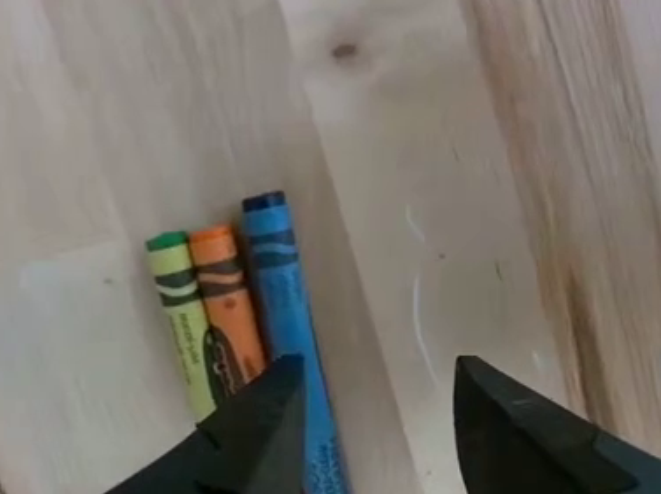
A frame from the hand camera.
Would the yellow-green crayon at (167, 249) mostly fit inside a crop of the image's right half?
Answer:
no
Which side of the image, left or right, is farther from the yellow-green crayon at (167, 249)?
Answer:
right
